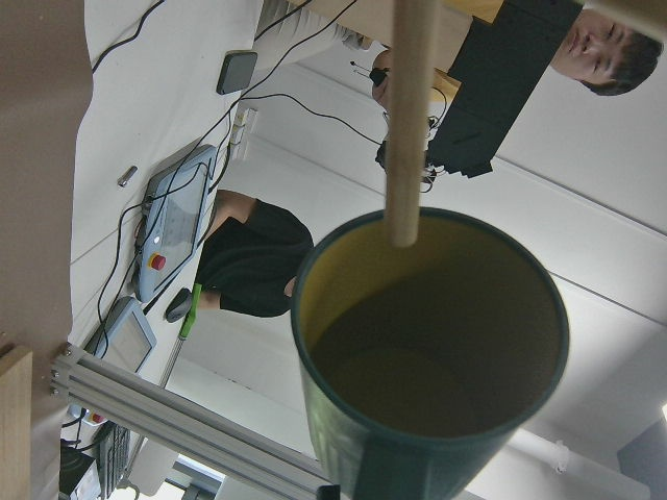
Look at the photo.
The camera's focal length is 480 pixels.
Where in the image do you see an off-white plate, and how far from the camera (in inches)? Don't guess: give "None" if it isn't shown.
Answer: None
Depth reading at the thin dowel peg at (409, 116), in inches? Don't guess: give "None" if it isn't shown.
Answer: around 4.4 inches
